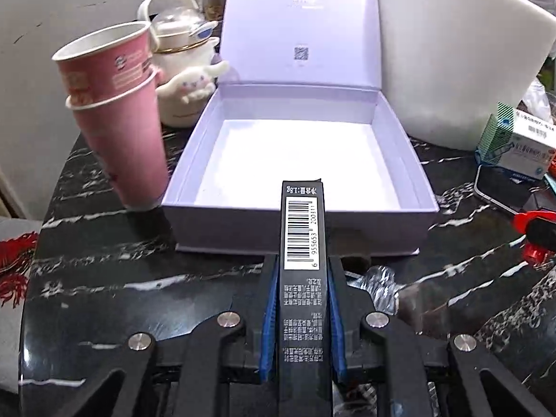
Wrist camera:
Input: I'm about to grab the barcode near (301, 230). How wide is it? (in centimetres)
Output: 1.3 centimetres wide.
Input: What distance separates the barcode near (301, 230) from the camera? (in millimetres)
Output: Approximately 113 millimetres.
